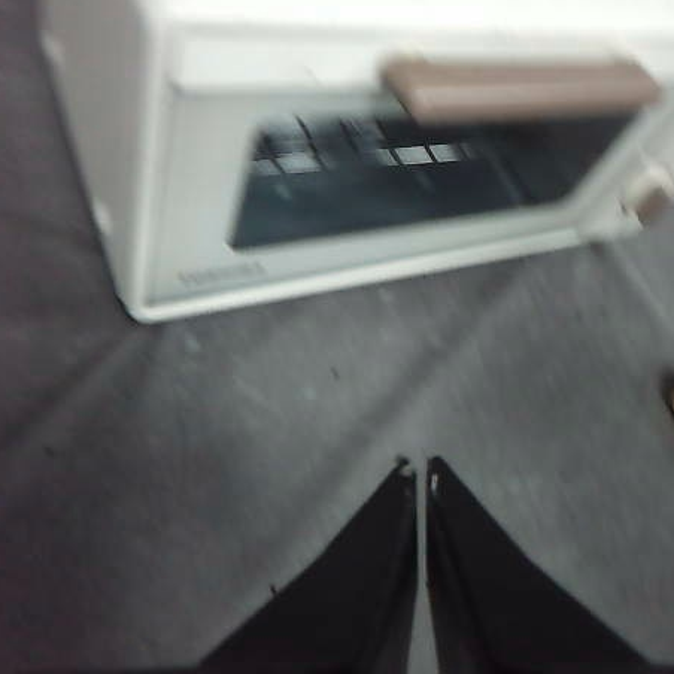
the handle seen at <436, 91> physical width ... 2.2 cm
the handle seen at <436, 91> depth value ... 24.1 cm
